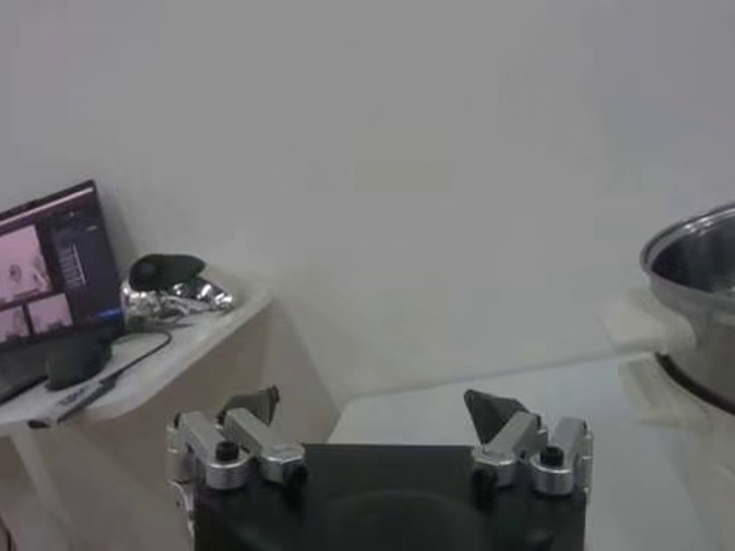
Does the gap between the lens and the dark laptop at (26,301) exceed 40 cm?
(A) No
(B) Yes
(B)
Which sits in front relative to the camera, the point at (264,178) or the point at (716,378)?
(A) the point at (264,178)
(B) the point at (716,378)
(B)
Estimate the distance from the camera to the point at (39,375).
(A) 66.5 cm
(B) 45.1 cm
(A)
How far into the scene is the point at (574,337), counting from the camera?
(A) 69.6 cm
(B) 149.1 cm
(A)
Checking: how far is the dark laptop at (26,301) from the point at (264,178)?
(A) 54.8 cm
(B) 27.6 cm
(A)
